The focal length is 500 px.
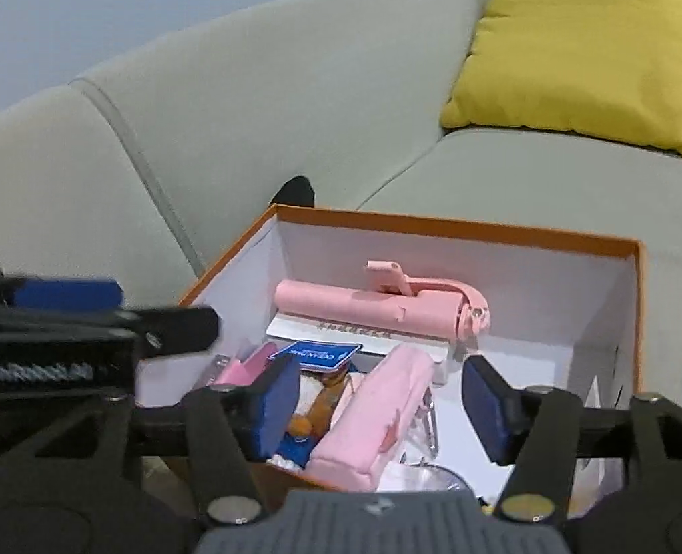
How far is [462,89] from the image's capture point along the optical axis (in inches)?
29.30

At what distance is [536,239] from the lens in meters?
0.300

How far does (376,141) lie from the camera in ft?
2.193

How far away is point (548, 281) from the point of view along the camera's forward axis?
1.034 ft

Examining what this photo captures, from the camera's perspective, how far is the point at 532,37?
68.9 centimetres

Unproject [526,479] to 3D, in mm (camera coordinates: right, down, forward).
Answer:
(25, 28, 62)

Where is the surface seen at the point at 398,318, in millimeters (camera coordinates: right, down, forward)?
(39, 29, 347)

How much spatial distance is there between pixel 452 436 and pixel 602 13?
2.258 feet

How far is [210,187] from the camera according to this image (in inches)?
19.94

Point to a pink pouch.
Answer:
(378, 414)

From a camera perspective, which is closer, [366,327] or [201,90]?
[366,327]

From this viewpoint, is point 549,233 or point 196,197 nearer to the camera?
point 549,233

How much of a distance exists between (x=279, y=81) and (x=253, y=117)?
0.066 meters

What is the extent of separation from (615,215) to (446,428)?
1.109 ft

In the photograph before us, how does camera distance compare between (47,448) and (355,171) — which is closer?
(47,448)

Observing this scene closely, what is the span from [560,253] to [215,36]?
1.506ft

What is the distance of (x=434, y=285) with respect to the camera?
0.341 metres

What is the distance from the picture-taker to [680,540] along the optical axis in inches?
1.71
